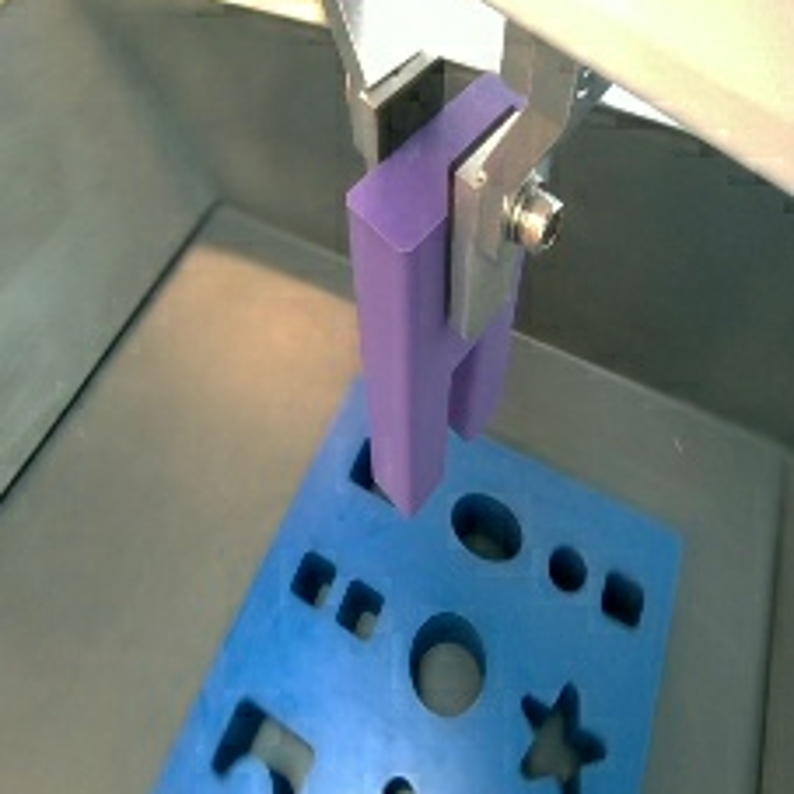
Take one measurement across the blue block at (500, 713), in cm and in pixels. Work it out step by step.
Actual size ~ 22.8 cm
Edges: (251, 594), (642, 781)
Apparent size = sqrt((642 - 251)**2 + (781 - 594)**2) = 433 px
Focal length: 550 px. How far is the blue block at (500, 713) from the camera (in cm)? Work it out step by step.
Depth = focal length * actual size / apparent size = 550 * 22.8 / 433 = 29.0 cm
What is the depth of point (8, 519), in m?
0.42
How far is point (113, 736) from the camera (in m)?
0.34
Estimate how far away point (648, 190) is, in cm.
36.3
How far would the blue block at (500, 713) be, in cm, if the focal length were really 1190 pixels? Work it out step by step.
Depth = focal length * actual size / apparent size = 1190 * 22.8 / 433 = 62.7 cm
